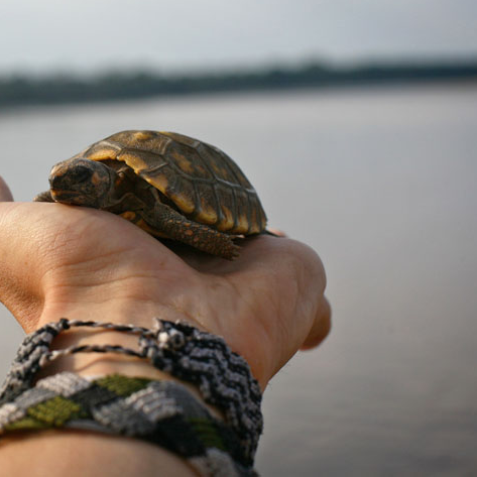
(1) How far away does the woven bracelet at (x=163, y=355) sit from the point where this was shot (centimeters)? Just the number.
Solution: 22.9
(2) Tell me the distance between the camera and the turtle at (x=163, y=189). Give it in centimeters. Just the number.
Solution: 33.0
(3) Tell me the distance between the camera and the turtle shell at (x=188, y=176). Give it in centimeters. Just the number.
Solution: 34.1
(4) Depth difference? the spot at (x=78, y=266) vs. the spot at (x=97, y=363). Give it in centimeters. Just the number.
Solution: 4.4
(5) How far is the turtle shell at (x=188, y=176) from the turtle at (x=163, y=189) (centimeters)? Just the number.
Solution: 1.4
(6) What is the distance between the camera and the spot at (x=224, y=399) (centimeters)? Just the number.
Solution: 22.8
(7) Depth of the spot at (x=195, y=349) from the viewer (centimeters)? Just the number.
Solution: 23.4
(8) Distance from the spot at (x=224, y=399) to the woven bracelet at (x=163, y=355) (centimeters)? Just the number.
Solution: 1.6
